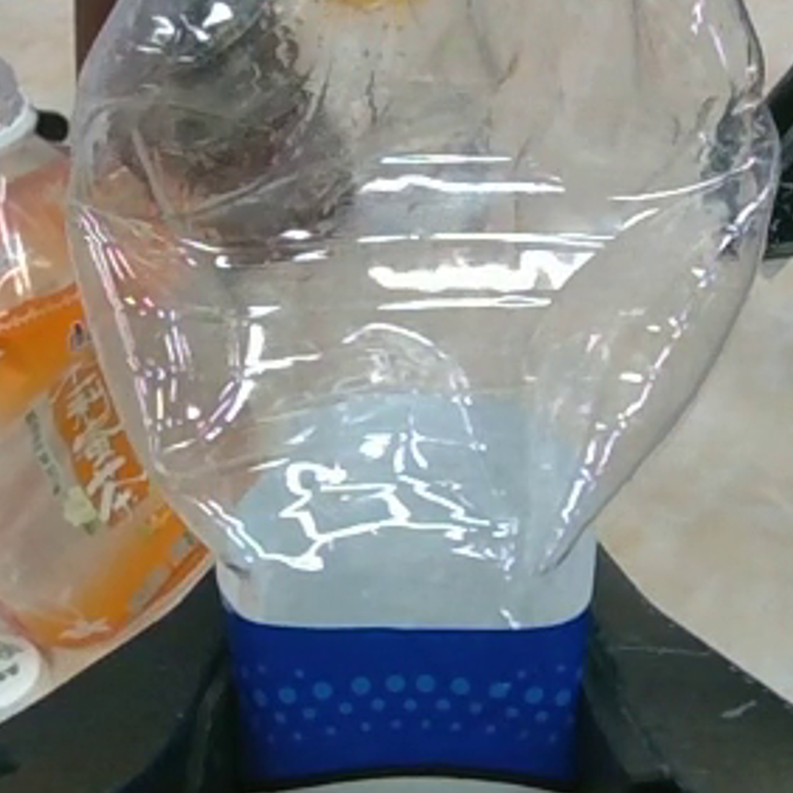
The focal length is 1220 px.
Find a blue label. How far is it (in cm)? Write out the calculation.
Position in the image: (366, 698)
Endpoints: (240, 700), (575, 700)
Size in the image = 575 - 240 = 335 px
Physical size ≈ 2.5 cm
Depth = focal length * physical size / size in the image = 1220 * 2.5 / 335 = 9.1 cm
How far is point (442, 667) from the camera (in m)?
0.089
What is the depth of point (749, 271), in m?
0.102
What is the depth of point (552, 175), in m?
0.096
